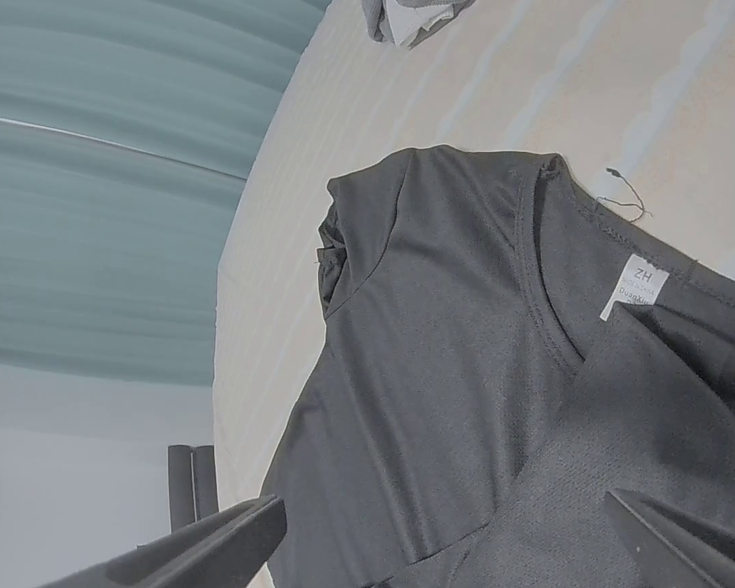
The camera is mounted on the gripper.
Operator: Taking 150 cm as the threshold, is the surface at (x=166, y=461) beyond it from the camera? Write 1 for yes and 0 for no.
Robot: 1
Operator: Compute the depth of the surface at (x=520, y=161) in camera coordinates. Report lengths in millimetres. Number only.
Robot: 182
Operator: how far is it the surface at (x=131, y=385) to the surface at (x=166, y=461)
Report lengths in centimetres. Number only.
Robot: 58.5
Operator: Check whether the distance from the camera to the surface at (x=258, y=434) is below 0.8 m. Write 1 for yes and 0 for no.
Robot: 1
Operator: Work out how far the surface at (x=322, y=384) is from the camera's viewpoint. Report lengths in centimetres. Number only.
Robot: 35.4
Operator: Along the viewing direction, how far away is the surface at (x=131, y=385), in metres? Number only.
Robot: 2.239
